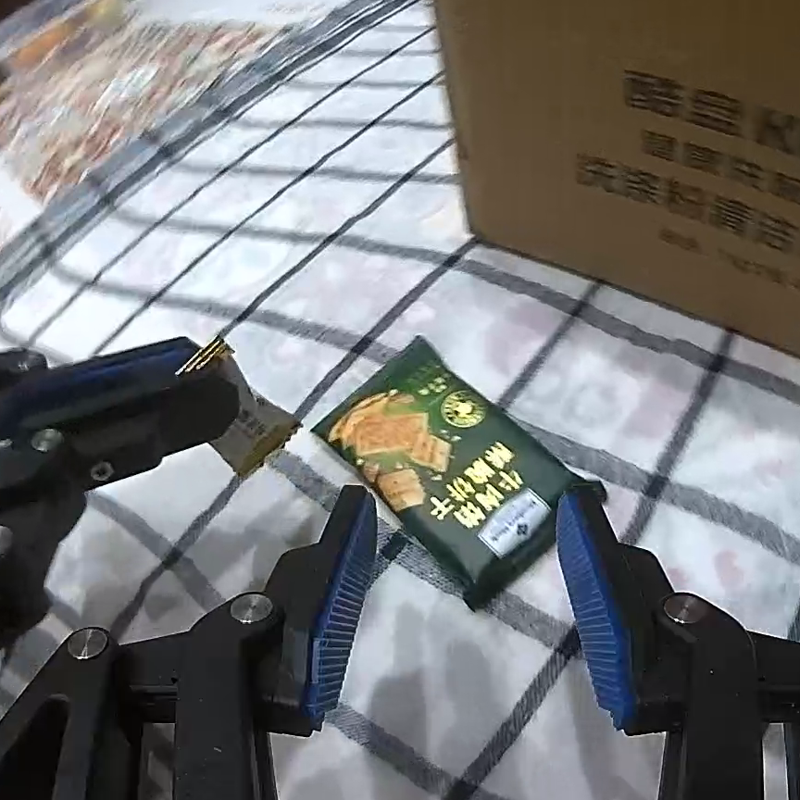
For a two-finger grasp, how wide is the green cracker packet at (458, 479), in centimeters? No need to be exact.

around 5 centimeters

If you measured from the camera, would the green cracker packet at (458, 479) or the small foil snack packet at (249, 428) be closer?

the small foil snack packet

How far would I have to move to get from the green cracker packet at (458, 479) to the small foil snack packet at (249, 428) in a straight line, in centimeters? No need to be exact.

around 6 centimeters

